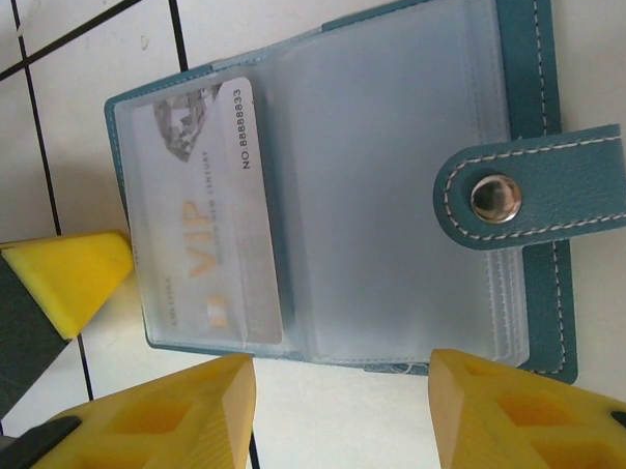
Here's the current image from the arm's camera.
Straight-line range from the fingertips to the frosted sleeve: 5.3 cm.
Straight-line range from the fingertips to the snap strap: 5.8 cm.
